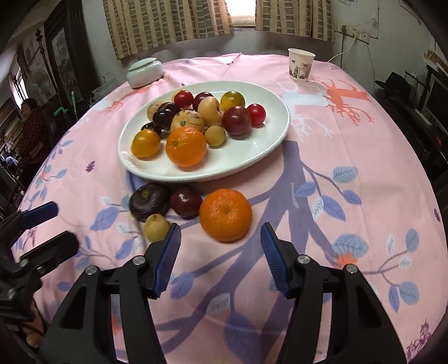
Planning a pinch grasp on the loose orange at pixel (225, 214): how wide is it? I'd say 44 mm.
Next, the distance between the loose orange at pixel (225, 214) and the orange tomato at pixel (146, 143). Straight line: 145 mm.
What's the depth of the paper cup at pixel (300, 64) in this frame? Approximately 318 mm.
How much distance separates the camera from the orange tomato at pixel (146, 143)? It's about 204 mm away.
